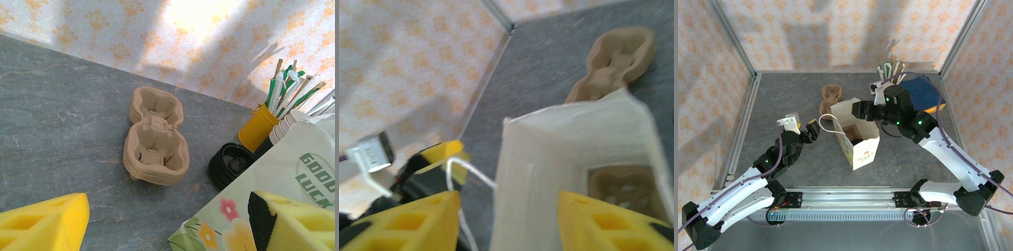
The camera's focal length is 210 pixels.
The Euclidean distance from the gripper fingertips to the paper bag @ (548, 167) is seventeen centimetres.
